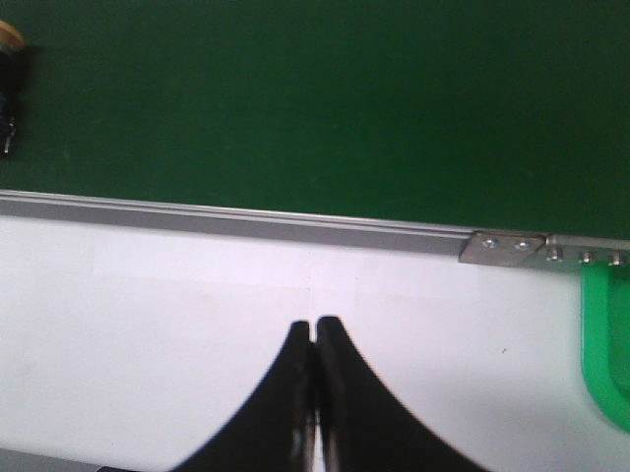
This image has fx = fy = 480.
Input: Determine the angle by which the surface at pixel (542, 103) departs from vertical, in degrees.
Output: 89
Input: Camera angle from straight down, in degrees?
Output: 16
